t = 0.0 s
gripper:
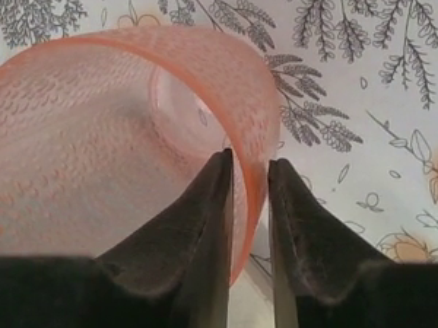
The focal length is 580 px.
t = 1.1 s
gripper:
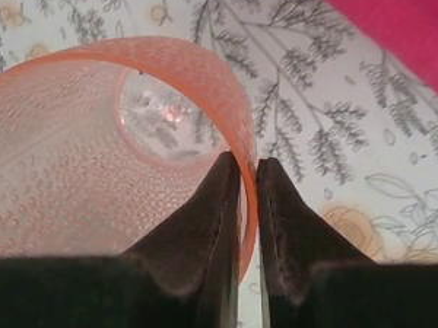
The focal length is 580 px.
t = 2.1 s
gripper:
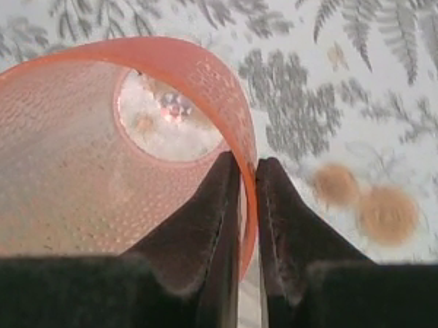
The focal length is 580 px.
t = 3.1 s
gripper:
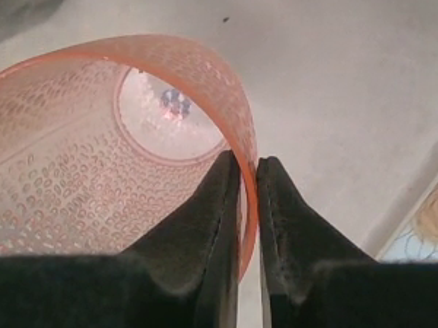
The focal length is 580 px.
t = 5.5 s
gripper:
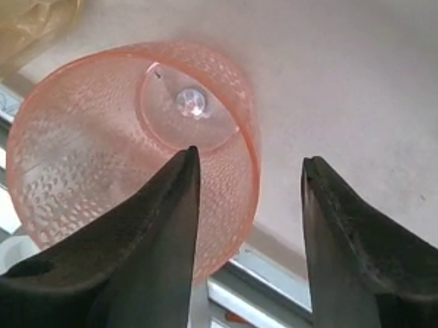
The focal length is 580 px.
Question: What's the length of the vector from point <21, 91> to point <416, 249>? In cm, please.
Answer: 23.1

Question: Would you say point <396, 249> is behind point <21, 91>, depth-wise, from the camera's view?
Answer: nope

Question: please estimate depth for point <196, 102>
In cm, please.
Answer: 26.3

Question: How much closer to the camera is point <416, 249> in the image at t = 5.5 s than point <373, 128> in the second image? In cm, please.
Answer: 15.6

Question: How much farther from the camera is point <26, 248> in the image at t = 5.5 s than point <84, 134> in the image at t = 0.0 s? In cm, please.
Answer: 6.6

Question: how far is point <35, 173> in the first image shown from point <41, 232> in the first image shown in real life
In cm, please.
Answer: 1.8

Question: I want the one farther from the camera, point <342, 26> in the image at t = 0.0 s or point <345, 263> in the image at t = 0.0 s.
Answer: point <342, 26> in the image at t = 0.0 s

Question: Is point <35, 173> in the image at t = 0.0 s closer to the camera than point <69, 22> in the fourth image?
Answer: yep

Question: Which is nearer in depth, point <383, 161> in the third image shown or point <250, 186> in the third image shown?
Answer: point <250, 186> in the third image shown

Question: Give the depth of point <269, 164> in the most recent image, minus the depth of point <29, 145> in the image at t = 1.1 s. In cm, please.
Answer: 9.1

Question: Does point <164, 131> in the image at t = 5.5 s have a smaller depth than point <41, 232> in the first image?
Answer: nope

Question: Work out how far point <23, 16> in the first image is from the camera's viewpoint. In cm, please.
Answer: 26.1

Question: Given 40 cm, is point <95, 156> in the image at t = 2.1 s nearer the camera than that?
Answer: yep

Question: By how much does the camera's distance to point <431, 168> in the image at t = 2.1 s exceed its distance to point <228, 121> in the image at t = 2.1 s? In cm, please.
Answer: 24.3

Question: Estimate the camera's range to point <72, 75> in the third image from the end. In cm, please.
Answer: 18.3

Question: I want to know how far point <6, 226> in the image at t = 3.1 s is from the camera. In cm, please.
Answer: 16.7

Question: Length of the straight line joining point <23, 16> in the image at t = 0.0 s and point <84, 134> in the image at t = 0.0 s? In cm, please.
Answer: 9.3

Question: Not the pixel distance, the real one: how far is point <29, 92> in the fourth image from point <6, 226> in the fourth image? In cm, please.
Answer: 3.8

